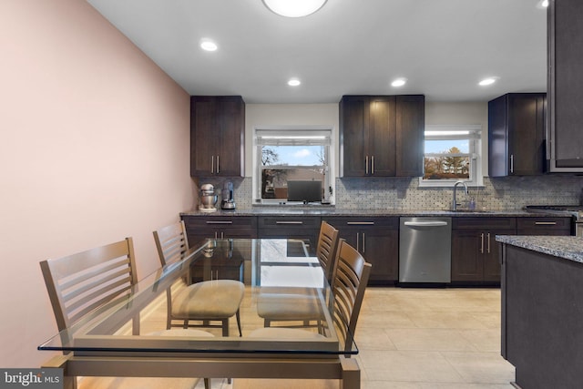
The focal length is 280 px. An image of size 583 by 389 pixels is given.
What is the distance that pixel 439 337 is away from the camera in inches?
89.4

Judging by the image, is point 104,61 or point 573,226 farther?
point 573,226

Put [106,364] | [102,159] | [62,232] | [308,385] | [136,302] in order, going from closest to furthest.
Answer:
[106,364]
[308,385]
[136,302]
[62,232]
[102,159]

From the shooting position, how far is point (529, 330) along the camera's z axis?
59.2 inches

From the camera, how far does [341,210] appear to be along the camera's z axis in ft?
12.6

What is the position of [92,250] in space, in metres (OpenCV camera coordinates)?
(-0.91, 0.26, 1.27)

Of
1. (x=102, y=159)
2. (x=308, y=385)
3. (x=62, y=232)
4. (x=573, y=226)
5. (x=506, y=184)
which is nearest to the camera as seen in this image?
(x=308, y=385)

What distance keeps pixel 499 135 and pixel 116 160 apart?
4.46 metres

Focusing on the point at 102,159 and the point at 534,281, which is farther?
the point at 102,159

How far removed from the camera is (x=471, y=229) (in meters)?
3.36

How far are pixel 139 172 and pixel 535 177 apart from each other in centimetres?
496

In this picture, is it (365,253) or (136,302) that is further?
(365,253)

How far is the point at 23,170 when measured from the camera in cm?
143

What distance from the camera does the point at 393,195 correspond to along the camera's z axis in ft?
13.1

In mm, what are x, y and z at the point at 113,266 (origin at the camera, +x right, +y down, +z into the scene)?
(-880, 356, 1367)

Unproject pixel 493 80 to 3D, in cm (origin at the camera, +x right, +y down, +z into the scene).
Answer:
(232, -131, 318)

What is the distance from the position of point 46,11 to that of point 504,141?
15.3 ft

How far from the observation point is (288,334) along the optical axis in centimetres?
116

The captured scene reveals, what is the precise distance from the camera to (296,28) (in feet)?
7.13

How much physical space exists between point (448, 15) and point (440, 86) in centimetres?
152

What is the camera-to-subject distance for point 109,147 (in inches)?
82.9

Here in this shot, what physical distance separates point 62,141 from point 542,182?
17.6 ft

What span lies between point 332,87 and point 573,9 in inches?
90.5
